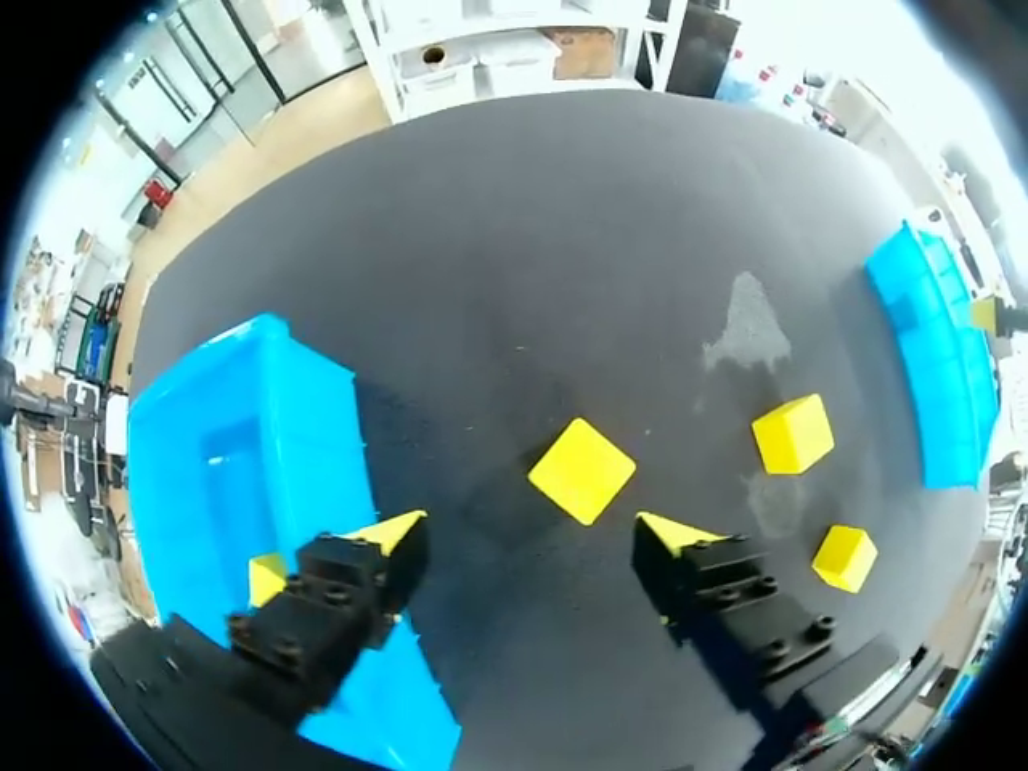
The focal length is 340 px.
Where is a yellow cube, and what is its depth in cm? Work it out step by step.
Position in the image: (582, 469)
Opposite edges: (551, 446), (614, 499)
Size in the image = √((614 − 551)² + (499 − 446)²) = 82 px
Real size ≈ 3.1 cm
Distance = focal length × real size / size in the image = 340 × 3.1 / 82 = 12.9 cm
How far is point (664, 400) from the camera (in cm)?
15.6
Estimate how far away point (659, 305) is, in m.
0.166
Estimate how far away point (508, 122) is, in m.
0.201
